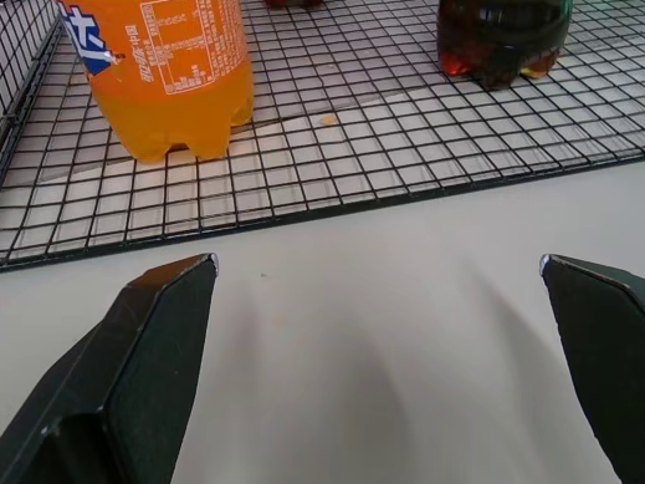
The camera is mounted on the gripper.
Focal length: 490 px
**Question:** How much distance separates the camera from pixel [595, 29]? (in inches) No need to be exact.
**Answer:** 11 inches

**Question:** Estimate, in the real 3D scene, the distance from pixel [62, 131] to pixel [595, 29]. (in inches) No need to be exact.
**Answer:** 12 inches

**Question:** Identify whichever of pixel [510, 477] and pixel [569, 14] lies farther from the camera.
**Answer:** pixel [569, 14]

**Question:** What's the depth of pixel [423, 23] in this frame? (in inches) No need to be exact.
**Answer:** 12 inches

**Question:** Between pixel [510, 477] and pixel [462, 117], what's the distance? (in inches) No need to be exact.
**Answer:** 6 inches

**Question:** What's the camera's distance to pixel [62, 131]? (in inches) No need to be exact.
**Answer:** 9 inches

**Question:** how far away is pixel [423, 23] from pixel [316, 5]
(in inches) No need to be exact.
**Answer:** 3 inches

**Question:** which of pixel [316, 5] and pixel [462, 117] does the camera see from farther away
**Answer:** pixel [316, 5]

